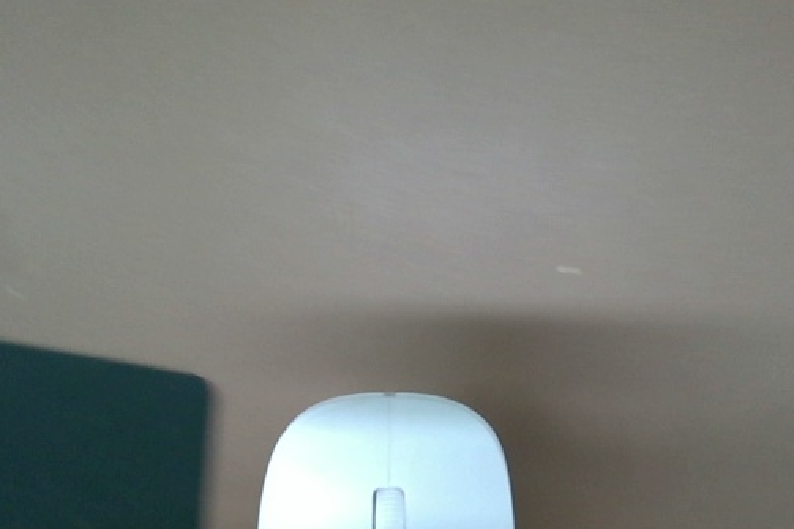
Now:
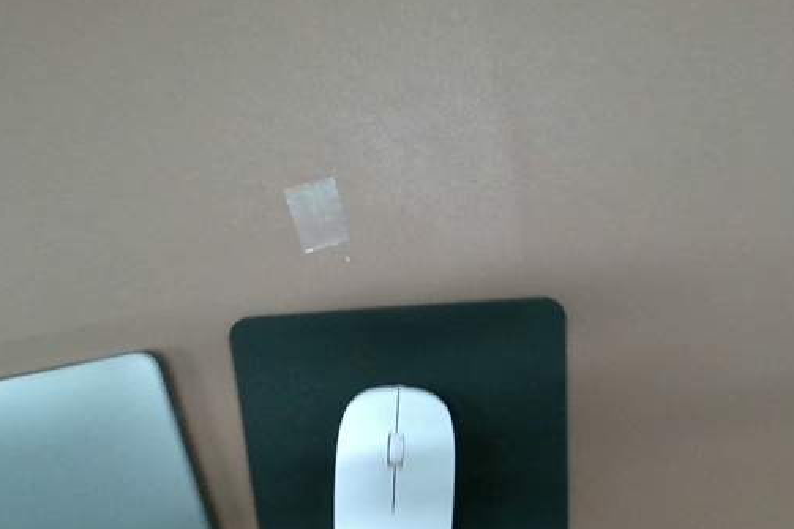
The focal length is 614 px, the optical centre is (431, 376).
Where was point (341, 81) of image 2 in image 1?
[27, 123]
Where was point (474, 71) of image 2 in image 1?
[153, 142]
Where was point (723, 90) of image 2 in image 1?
[394, 216]
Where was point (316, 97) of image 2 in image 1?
[1, 132]
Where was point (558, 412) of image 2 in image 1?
[195, 493]
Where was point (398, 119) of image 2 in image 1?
[76, 171]
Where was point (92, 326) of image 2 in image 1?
out of view
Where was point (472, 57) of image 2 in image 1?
[153, 128]
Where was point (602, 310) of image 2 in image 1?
[249, 403]
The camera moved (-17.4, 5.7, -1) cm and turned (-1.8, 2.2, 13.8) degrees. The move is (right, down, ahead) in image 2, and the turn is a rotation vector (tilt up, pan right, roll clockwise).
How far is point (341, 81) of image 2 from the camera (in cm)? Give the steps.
Same point in image 1: (27, 123)
Lens distortion: small
Without the rotation = (27, 123) rotated by (1.8, -2.2, -13.8) degrees = (-66, 204)
Parallax in x = -66 - 341 = -407 px
Pixels from centre = -66 - 431 = -497 px
Depth = (focal length · move right - pixels from centre · move ahead) / parallax = (614 · (-17.4) - (-497) · (-1)) / (-407) = (-10683.6 - 497) / (-407) = -11180.6 / (-407) = 27.5 cm
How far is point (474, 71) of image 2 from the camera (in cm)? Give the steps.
Same point in image 1: (153, 142)
Lens distortion: small
Without the rotation = (153, 142) rotated by (1.8, -2.2, -13.8) degrees = (69, 194)
Parallax in x = 69 - 474 = -405 px
Pixels from centre = 69 - 431 = -362 px
Depth = (focal length · move right - pixels from centre · move ahead) / parallax = (614 · (-17.4) - (-362) · (-1)) / (-405) = (-10683.6 - 362) / (-405) = -11045.6 / (-405) = 27.3 cm
